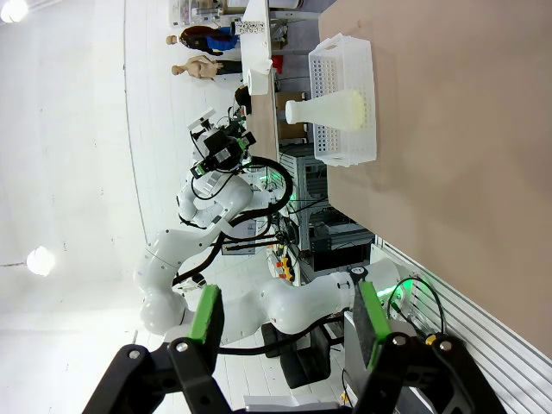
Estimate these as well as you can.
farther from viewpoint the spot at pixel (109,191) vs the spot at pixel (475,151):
the spot at pixel (109,191)
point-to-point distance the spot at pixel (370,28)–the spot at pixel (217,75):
13.7 feet
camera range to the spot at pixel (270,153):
5.9 feet
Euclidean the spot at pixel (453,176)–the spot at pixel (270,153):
4.7 feet
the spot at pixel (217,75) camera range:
13.9 feet
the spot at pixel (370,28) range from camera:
1.9 feet
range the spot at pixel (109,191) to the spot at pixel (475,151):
15.3 feet
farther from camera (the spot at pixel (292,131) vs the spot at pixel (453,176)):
the spot at pixel (292,131)
